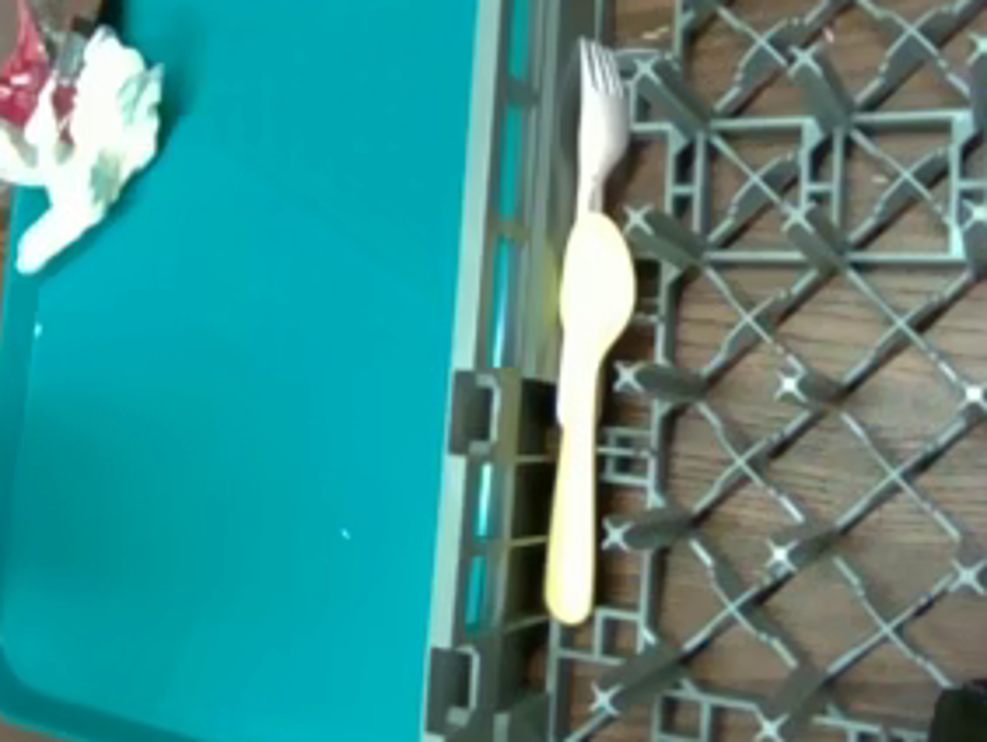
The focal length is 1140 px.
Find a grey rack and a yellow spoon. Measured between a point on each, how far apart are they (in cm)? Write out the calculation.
Grey rack: at (925, 22), depth ≈ 40.2 cm
Yellow spoon: at (596, 257), depth ≈ 42.5 cm
Difference across the image ≈ 14.0 cm
Depth difference = 42.5 − 40.2 = 2.3 cm
Total distance = √(difference across the image² + depth difference²) = √(14.0² + 2.3²) = 14.2 cm
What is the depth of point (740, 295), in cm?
43.2
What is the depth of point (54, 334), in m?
0.620
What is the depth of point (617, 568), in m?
0.447
